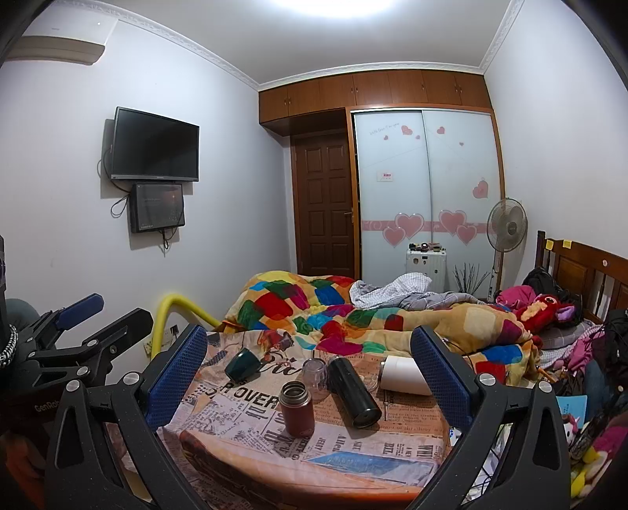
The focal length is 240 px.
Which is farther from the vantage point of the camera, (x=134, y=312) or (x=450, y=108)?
(x=450, y=108)

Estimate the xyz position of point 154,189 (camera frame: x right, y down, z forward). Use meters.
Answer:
(-0.918, -0.425, 1.225)

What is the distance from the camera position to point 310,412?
0.38m

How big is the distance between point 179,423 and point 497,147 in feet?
9.46

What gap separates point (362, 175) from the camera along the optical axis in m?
2.23

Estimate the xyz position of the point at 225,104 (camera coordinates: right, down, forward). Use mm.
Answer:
(-752, -1455, 1852)

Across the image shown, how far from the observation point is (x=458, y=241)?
78.07 inches

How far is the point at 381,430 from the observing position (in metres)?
0.38

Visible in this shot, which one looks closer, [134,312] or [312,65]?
[134,312]

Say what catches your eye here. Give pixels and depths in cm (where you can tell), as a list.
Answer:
- dark green cup (243, 364): 57.5 cm
- small clear glass (314, 370)
- white cup (405, 375): 45.1 cm
- black flask (354, 391): 44.2 cm

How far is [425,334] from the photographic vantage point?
106mm

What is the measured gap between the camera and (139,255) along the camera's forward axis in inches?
48.05

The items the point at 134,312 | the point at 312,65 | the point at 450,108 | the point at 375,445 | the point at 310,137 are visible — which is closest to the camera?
the point at 134,312

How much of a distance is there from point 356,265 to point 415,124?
1.55 meters

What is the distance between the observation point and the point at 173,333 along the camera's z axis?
57.29 inches

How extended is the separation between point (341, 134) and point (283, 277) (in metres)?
2.28

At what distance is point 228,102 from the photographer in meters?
1.88

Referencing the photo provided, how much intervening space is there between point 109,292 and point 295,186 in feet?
8.48
